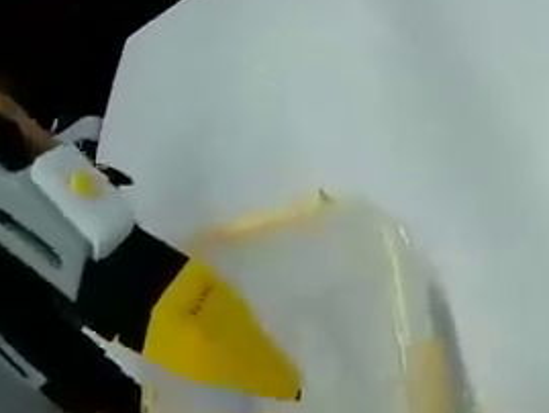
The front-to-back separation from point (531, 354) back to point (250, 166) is 13 centimetres.
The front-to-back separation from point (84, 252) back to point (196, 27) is 32 centimetres.
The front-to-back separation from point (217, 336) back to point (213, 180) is 19 centimetres.
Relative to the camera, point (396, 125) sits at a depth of 24 centimetres.
